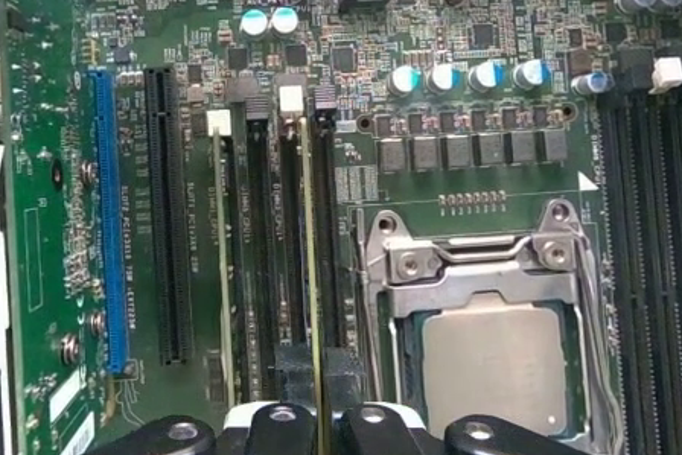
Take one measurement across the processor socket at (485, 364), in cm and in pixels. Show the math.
Actual span ≈ 4.5 cm
Edges: (422, 365), (566, 363)
Span in pixels = √((566 - 422)² + (365 - 363)²) = 144 px
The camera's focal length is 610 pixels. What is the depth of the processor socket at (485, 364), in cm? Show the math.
Distance from the camera = focal length × actual span / span in pixels = 610 × 4.5 / 144 = 19.1 cm
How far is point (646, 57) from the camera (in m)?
0.191
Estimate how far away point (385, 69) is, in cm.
19.4
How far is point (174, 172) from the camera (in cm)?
18.3
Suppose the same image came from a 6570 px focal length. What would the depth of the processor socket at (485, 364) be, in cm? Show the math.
Distance from the camera = focal length × actual span / span in pixels = 6570 × 4.5 / 144 = 205.3 cm
